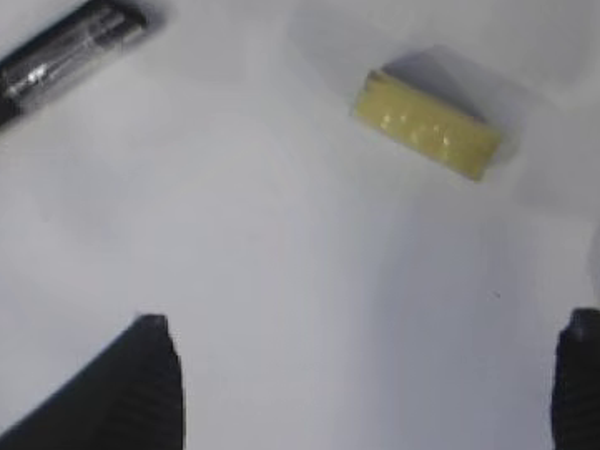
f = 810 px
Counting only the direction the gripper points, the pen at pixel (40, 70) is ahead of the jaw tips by 9.2 cm.
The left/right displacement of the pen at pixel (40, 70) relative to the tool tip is 7.6 cm left.
